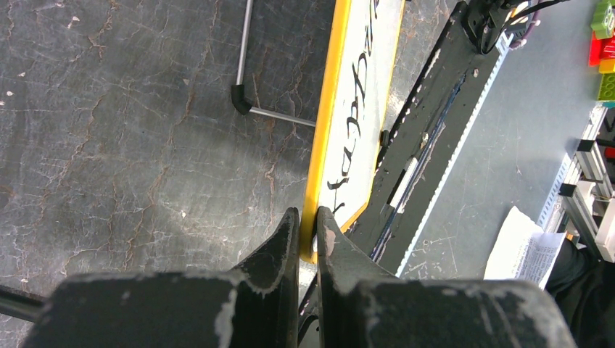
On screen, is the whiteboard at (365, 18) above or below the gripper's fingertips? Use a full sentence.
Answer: The whiteboard at (365, 18) appears above the gripper's fingertips in the image.
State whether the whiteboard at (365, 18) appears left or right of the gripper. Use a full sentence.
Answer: To reach the whiteboard, the hand has to go right.
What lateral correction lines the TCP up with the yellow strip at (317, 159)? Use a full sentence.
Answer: To be in line with the yellow strip at (317, 159), the fingertips should slide 0.4 centimetres to the right.
